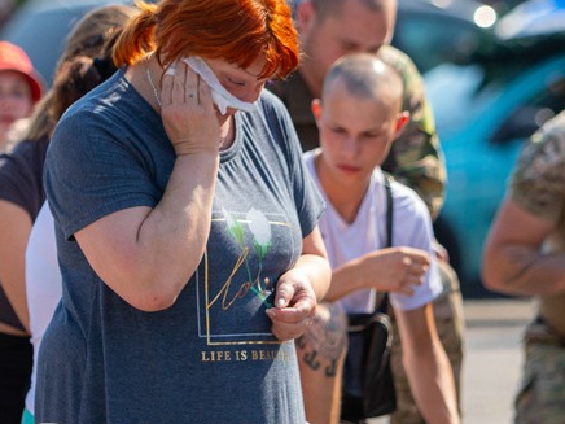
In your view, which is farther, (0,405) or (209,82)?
(0,405)

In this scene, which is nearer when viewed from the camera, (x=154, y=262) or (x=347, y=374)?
(x=154, y=262)

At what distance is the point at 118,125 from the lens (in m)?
9.67

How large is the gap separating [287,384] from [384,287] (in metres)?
1.93

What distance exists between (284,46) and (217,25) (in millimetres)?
214

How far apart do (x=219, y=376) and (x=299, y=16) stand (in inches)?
195

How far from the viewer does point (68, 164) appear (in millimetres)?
9641

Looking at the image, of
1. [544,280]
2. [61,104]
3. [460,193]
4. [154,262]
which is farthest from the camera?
[460,193]

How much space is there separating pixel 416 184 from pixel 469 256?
51.4ft

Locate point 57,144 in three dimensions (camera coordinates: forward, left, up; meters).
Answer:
(9.79, 0.49, 0.15)

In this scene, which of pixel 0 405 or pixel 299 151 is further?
pixel 0 405

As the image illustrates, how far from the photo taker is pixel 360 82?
12486mm

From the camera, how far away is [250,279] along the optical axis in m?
9.90

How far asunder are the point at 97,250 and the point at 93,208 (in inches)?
3.6

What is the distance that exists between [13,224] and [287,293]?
2.29m

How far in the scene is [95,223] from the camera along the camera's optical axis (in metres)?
9.50

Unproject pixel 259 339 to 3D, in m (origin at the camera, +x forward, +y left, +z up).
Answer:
(9.91, 0.05, -0.28)

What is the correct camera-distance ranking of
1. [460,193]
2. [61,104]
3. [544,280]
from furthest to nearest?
[460,193], [544,280], [61,104]

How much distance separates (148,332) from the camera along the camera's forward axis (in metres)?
9.74

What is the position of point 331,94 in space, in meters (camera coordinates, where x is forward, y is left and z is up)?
(12.54, -0.14, 0.33)

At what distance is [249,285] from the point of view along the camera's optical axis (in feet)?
32.5

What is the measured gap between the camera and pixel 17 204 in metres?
12.0

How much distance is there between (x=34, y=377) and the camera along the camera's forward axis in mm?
10590
